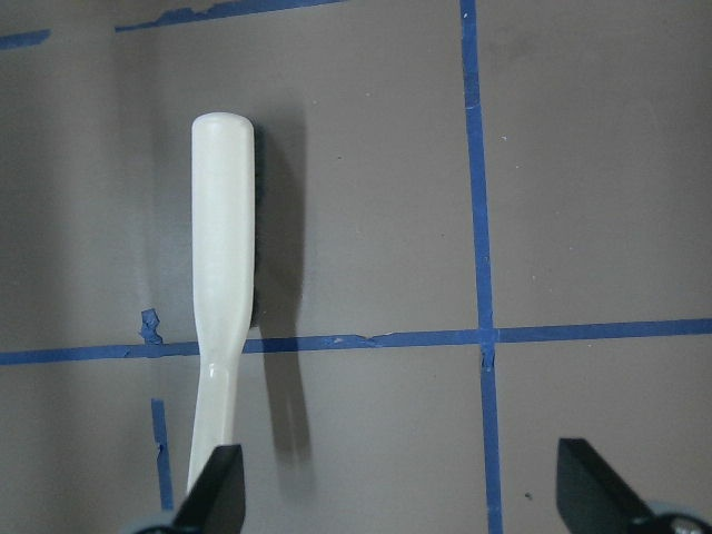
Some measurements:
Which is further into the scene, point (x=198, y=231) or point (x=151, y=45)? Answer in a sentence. Checking point (x=198, y=231) against point (x=151, y=45), the farther from the camera turns out to be point (x=151, y=45).
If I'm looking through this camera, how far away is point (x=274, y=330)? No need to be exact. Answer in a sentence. Seen from the camera, point (x=274, y=330) lies at a depth of 375mm.
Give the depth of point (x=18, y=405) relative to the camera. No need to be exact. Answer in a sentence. Point (x=18, y=405) sits 409mm from the camera.
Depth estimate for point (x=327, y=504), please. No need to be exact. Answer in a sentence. The distance from the camera to point (x=327, y=504) is 379mm.
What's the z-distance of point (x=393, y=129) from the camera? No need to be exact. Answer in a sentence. In camera coordinates, point (x=393, y=129) has a depth of 353mm.
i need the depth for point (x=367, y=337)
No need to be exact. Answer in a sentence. The estimated depth of point (x=367, y=337) from the camera is 366mm.
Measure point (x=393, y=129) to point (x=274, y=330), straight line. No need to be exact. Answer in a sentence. Taking depth into account, point (x=393, y=129) and point (x=274, y=330) are 165mm apart.
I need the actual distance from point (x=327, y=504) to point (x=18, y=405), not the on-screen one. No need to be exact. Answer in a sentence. Between point (x=327, y=504) and point (x=18, y=405), the distance is 258mm.
